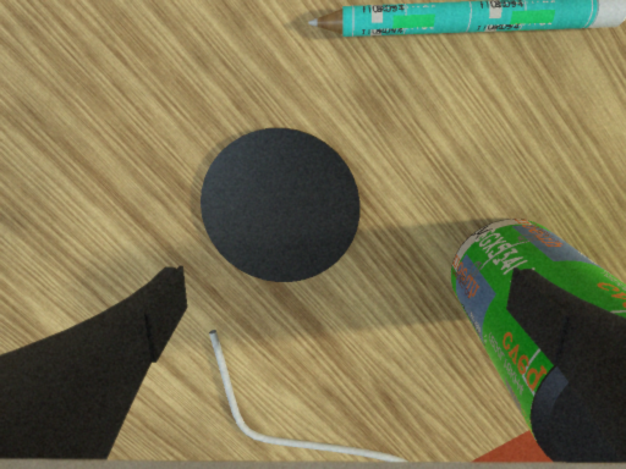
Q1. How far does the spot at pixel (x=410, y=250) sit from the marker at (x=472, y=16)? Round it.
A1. Roughly 13 cm

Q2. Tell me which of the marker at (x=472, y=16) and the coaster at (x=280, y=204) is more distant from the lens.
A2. The coaster

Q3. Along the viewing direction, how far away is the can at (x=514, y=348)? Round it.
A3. Roughly 17 cm

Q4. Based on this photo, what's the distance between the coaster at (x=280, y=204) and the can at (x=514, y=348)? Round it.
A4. Roughly 14 cm

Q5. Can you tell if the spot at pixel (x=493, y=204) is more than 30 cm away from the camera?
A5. No

